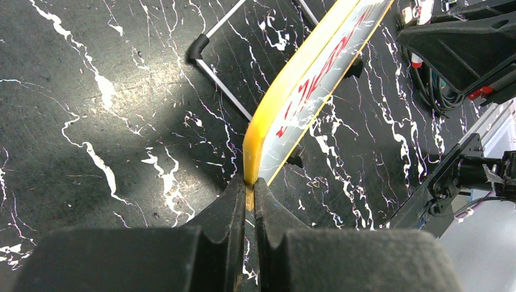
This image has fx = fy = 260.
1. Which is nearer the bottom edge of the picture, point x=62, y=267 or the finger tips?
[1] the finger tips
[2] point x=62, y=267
2
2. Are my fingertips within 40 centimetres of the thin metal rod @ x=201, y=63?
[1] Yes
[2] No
1
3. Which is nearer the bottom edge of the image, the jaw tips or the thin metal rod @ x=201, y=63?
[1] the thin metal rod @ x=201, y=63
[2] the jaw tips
2
